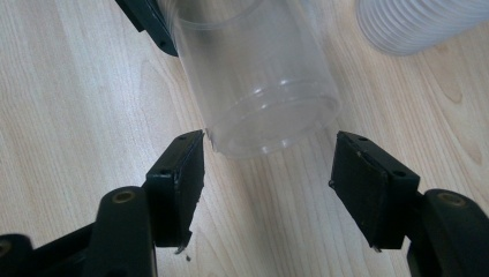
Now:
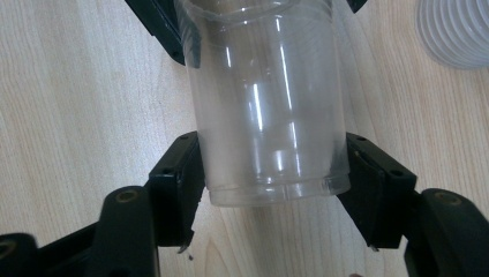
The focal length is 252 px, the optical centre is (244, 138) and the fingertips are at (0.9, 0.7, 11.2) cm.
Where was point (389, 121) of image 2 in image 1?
[346, 106]
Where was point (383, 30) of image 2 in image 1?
[329, 29]
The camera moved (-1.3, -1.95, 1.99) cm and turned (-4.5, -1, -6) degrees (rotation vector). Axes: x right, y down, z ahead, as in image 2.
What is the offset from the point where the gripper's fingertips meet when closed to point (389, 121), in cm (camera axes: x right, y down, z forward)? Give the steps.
Same point in image 1: (346, 106)
Lens distortion: small
Without the rotation = (346, 106) rotated by (4.5, 1, 6) degrees = (356, 97)
Parallax in x = 356 - 389 = -33 px
Pixels from centre = 356 - 244 = 112 px
Depth = (focal length * move right - pixels from centre * move ahead) / parallax = (252 * (-1.3) - 112 * 1.99) / (-33) = (-327.6 - 222.88) / (-33) = -550.48 / (-33) = 16.7 cm
Right of the camera = (x - centre x) * depth / focal length = (389 - 244) * 16.7 / 252 = 9.6 cm
Down from the camera = (y - centre y) * depth / focal length = (121 - 138) * 16.7 / 252 = -1.1 cm
From the fingertips = (right, down, depth) - fingertips = (9.6, -1.1, 16.7) - (0.9, 0.7, 11.2) = (8.7, -1.8, 5.5) cm
Would closing now pinch that exact spot? no
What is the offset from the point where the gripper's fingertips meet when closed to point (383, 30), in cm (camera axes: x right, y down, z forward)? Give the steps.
Same point in image 1: (329, 29)
Lens distortion: small
Without the rotation = (329, 29) rotated by (4.5, 1, 6) degrees = (350, 14)
Parallax in x = 350 - 383 = -33 px
Pixels from centre = 350 - 244 = 106 px
Depth = (focal length * move right - pixels from centre * move ahead) / parallax = (252 * (-1.3) - 106 * 1.99) / (-33) = (-327.6 - 210.94) / (-33) = -538.54 / (-33) = 16.3 cm
Right of the camera = (x - centre x) * depth / focal length = (383 - 244) * 16.3 / 252 = 9.0 cm
Down from the camera = (y - centre y) * depth / focal length = (30 - 138) * 16.3 / 252 = -7.0 cm
From the fingertips = (right, down, depth) - fingertips = (9.0, -7.0, 16.3) - (0.9, 0.7, 11.2) = (8.1, -7.7, 5.1) cm
Would closing now pinch that exact spot? no
